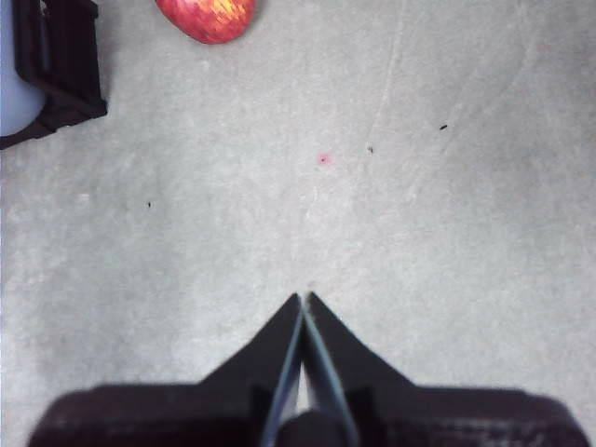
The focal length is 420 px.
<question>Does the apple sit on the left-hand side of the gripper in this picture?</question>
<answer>yes</answer>
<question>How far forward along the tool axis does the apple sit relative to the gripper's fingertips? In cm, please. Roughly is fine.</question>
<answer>24 centimeters</answer>
